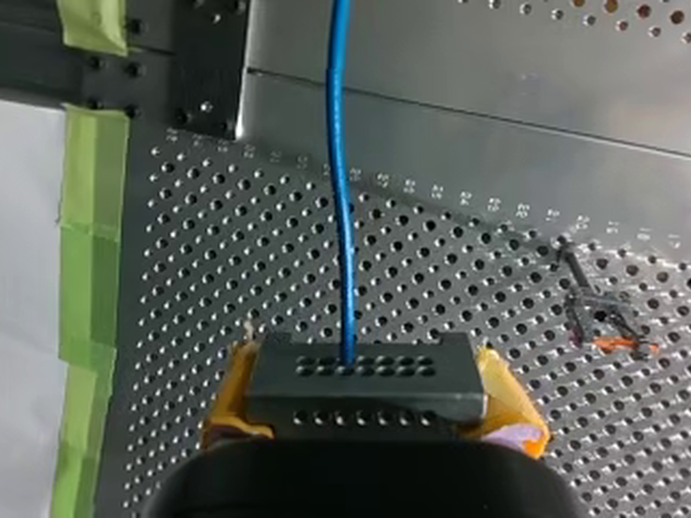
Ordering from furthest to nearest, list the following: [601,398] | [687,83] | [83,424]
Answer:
[83,424], [601,398], [687,83]

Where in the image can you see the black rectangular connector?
[363, 380]

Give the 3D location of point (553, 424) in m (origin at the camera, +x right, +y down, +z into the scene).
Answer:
(0.156, 0.124, 0.482)

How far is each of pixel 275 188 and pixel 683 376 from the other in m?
0.320

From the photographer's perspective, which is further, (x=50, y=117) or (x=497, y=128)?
(x=50, y=117)

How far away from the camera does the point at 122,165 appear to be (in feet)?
1.632

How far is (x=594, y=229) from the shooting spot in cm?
44.0

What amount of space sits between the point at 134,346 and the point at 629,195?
1.295 ft

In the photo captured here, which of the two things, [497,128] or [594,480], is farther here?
[594,480]

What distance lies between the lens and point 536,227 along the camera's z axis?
0.448m

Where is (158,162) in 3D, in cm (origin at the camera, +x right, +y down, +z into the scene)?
(-13.9, -7.2, 49.1)

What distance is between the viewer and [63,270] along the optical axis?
53.3 cm

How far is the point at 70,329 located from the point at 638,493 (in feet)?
1.539

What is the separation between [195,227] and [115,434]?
0.207 m

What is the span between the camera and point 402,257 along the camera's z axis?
47.2cm

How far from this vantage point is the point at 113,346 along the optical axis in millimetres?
543

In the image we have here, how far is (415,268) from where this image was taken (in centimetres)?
47.2

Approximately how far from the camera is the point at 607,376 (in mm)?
464
